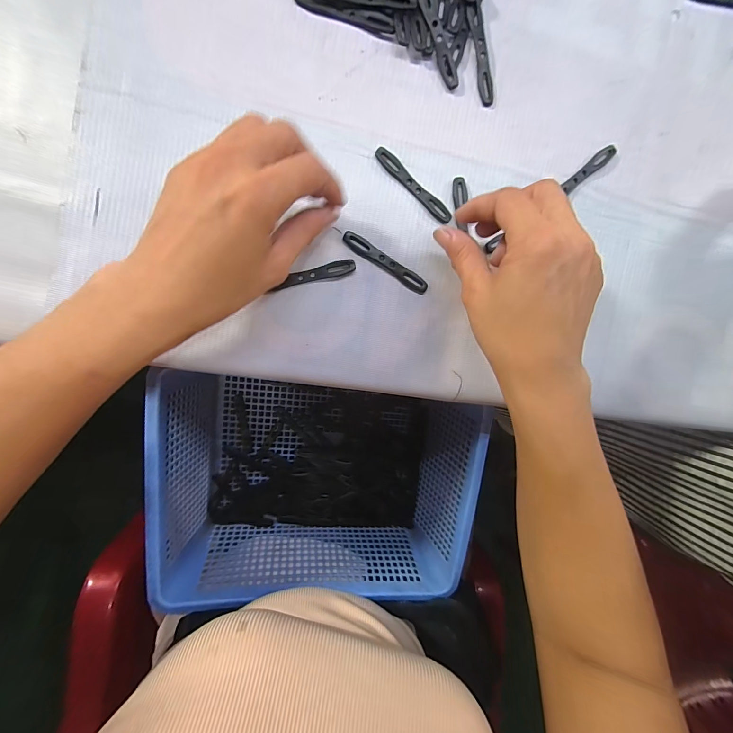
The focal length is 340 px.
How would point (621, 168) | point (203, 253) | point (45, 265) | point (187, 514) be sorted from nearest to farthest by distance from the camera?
1. point (203, 253)
2. point (45, 265)
3. point (621, 168)
4. point (187, 514)

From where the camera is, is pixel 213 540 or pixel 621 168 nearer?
pixel 621 168

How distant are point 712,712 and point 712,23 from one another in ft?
3.06

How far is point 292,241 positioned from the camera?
0.625 feet

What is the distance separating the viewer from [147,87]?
21.8cm

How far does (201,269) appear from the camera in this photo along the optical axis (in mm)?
158

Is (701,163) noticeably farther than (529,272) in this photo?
Yes

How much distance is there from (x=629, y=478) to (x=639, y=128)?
0.39 meters

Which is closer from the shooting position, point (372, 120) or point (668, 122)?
point (372, 120)

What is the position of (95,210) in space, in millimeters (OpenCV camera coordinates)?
(-174, -101, 218)

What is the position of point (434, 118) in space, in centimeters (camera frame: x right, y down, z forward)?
(4.8, -17.7, 24.1)

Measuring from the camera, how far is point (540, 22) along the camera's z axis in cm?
24.4

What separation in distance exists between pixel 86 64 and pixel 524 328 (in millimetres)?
312

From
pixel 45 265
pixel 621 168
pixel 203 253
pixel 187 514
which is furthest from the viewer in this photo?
pixel 187 514

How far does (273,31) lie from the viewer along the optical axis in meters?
0.22

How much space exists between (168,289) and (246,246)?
0.138 feet

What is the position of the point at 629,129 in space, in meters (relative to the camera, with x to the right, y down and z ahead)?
(0.202, -0.182, 0.260)

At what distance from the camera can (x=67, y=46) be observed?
0.21 m

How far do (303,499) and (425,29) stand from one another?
1.474 ft

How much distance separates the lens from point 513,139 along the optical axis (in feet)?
0.81

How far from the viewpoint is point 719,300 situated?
277 millimetres

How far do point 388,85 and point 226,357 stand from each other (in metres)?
0.22

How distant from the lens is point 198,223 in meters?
0.15
